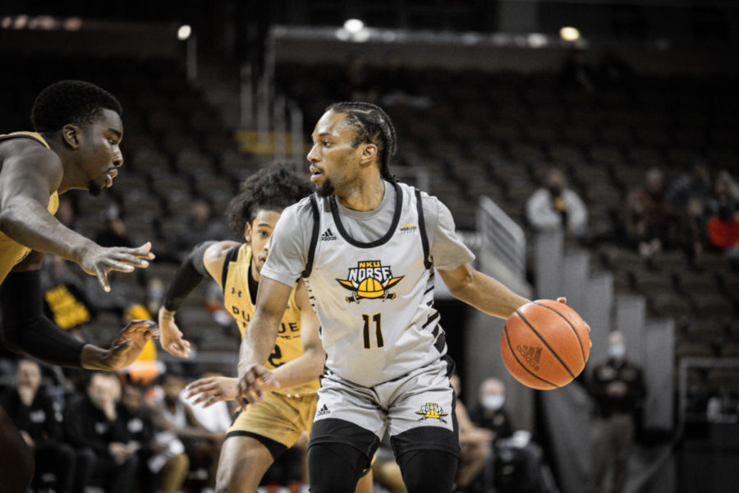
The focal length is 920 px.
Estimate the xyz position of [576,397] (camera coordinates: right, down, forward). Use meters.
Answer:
(2.51, 1.82, 11.11)

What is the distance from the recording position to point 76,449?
8672 mm

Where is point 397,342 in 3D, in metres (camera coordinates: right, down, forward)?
(0.12, 0.41, 3.90)

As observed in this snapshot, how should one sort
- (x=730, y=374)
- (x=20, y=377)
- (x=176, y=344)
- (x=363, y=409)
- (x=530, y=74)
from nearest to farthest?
1. (x=363, y=409)
2. (x=176, y=344)
3. (x=20, y=377)
4. (x=730, y=374)
5. (x=530, y=74)

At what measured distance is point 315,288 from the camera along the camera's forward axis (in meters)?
3.94

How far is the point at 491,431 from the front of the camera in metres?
10.4

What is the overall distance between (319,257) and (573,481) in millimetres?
8322

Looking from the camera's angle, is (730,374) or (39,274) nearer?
(39,274)

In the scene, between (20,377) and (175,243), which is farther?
(175,243)

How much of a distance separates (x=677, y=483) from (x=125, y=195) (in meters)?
8.02

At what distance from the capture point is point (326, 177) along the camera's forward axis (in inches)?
154

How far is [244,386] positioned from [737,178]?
1379 centimetres

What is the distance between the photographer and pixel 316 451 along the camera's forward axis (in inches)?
149

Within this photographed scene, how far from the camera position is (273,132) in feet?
51.6

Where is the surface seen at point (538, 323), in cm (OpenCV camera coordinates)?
(76, 35, 414)

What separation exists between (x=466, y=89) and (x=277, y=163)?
12685 millimetres

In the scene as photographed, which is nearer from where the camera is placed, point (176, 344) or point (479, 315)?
point (176, 344)

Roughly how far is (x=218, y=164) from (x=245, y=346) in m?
10.6

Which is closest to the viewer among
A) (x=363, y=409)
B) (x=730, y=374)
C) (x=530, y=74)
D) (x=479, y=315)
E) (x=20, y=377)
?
(x=363, y=409)

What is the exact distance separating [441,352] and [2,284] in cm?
203

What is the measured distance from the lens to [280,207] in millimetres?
4758

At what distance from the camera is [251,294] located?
15.3 ft

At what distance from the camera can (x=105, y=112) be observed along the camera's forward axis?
3.98 meters
